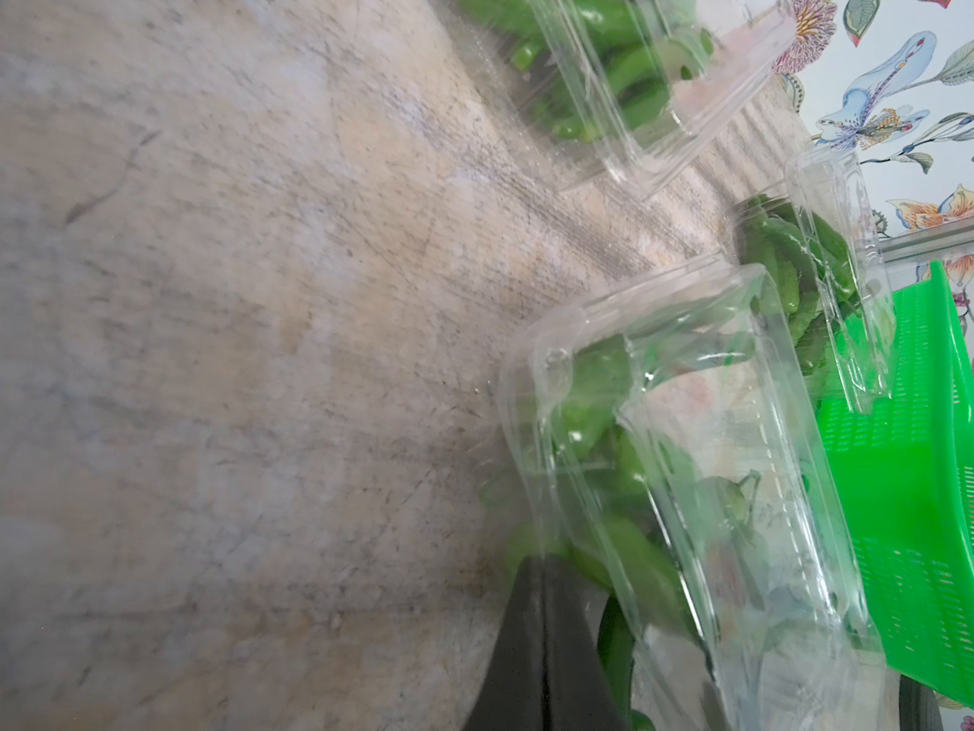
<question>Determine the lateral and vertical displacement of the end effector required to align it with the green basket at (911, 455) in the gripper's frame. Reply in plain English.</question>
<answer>To line the gripper up with the green basket at (911, 455) in its own frame, it should move 24.5 cm right and 10.4 cm down.</answer>
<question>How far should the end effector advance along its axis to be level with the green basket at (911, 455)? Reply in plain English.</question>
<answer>In the gripper's forward direction, the gap from the tips to the green basket at (911, 455) measures 15.9 cm.</answer>
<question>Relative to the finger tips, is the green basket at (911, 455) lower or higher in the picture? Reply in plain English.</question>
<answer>The green basket at (911, 455) is higher in the picture.</answer>
